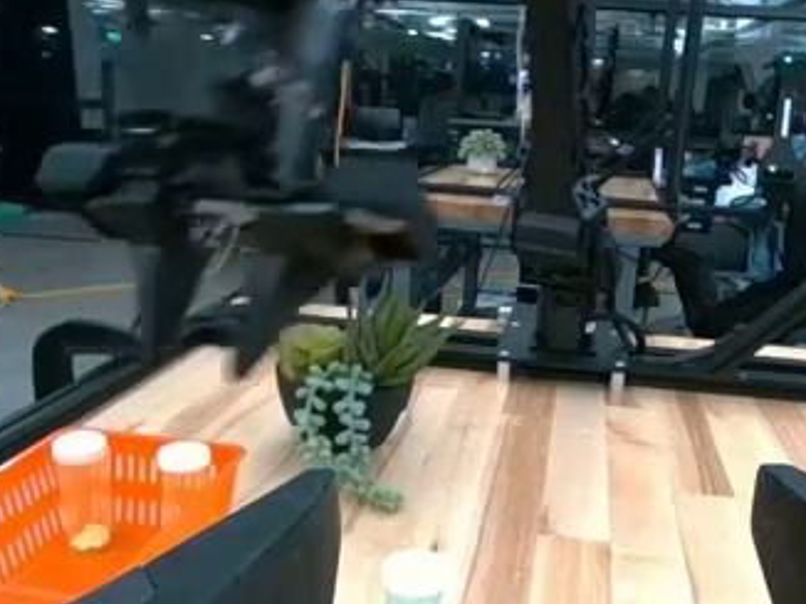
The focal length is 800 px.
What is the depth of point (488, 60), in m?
3.578
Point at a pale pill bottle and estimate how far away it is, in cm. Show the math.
Pixel: (77, 451)
Edge pixels: (77, 432), (92, 545)
Size in pixels = sqrt((92 - 77)**2 + (545 - 432)**2) = 114 px
Real size ~ 6.4 cm
Depth = focal length * real size / size in pixels = 800 * 6.4 / 114 = 44.9 cm
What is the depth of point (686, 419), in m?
0.686
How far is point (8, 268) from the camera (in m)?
3.954
